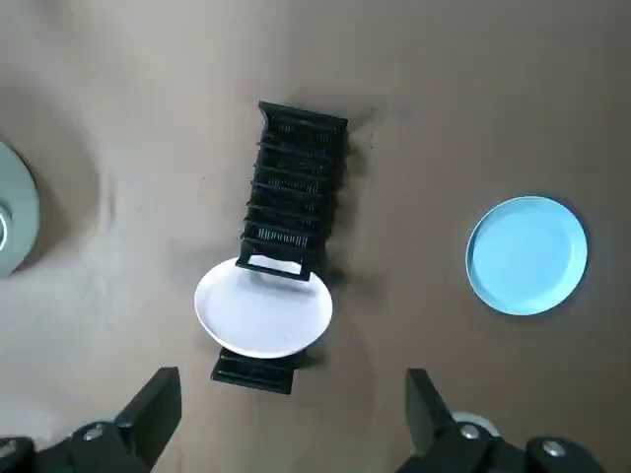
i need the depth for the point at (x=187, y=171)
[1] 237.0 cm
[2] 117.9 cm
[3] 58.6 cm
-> 3
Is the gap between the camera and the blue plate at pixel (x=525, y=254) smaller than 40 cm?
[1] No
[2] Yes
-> 1
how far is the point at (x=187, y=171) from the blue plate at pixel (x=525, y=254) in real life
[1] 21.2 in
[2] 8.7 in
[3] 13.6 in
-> 1
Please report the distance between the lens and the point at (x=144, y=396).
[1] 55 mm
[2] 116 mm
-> 2
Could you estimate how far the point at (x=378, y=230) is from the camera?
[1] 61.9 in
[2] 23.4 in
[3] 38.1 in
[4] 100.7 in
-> 2
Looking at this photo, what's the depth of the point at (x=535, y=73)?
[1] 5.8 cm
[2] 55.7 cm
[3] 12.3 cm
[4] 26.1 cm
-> 2
